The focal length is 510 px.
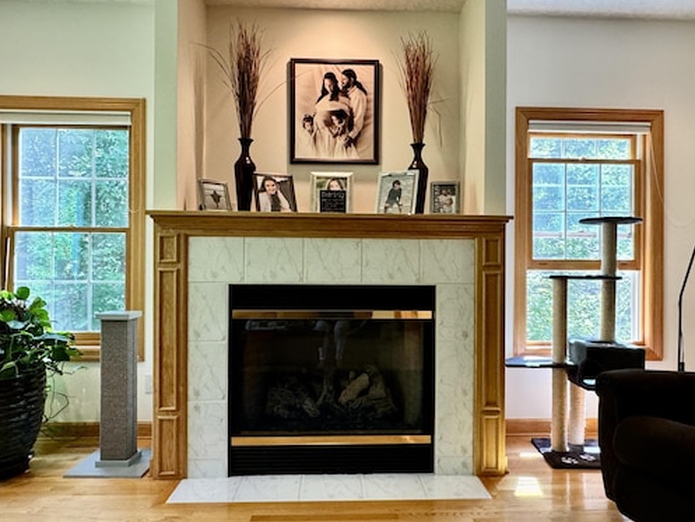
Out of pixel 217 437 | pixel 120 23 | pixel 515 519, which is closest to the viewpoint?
pixel 515 519

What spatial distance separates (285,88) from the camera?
3137mm

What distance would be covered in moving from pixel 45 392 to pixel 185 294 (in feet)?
3.38

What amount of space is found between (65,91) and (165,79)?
1.01 meters

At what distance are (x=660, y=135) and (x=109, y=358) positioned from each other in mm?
3623

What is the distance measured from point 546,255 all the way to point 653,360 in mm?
984

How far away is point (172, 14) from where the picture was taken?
264 cm

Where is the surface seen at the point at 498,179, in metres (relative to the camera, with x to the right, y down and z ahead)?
(0.81, -0.44, 2.71)

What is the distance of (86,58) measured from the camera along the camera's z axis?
3.21 m

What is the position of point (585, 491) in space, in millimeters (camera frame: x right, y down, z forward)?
(1168, 1132, 2457)

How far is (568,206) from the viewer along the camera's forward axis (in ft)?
10.9

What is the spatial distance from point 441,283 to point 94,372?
2257 millimetres

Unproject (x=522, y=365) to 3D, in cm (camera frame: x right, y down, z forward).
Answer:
(98, 59, 282)

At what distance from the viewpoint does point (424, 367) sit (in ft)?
9.04

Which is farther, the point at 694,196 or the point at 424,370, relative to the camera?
the point at 694,196

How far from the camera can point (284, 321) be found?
2718 mm

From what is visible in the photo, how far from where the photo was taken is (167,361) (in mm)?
2635

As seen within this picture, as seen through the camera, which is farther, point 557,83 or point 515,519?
point 557,83

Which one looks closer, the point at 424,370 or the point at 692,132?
the point at 424,370

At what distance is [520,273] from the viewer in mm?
3278

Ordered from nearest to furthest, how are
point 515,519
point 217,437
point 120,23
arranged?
point 515,519 → point 217,437 → point 120,23

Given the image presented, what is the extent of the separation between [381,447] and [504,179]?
158 centimetres

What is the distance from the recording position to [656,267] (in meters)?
3.28
